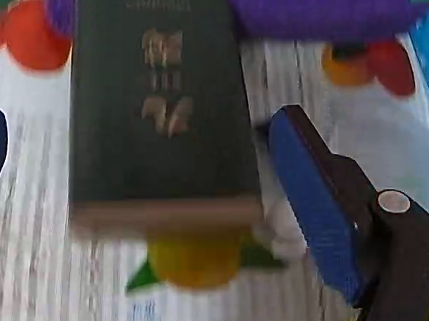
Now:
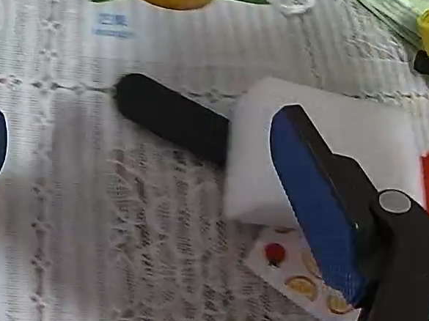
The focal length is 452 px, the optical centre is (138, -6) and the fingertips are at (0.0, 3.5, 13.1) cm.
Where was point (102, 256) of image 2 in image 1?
out of view
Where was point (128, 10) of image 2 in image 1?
[158, 299]
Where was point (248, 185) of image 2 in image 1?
out of view
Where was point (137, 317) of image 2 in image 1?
out of view
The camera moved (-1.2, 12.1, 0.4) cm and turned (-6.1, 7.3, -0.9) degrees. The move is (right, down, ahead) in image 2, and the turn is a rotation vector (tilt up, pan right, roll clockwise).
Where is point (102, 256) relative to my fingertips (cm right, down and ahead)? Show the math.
Match in image 1: out of view, so can't triangulate
Depth ≈ 14.0 cm
Right of the camera ≈ -1.3 cm
Down from the camera ≈ 9.3 cm
From the fingertips = (right, down, depth) − fingertips = (-1.3, 9.3, 14.0) − (0.0, 3.5, 13.1) = (-1.3, 5.8, 0.9) cm
Between the fingers? no
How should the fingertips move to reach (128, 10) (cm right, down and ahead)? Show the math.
Match in image 1: (158, 299)
Lens distortion: too large to triangulate
Depth ≈ 19.6 cm
Right of the camera = (x − centre x) × depth ÷ focal length = (128 − 138) × 19.6 ÷ 452 = -0.4 cm
Down from the camera = (y − centre y) × depth ÷ focal length = (10 − (-6)) × 19.6 ÷ 452 = 0.7 cm
From the fingertips = (right, down, depth) − fingertips = (-0.4, 0.7, 19.6) − (0.0, 3.5, 13.1) = (-0.4, -2.8, 6.5) cm
Between the fingers? no
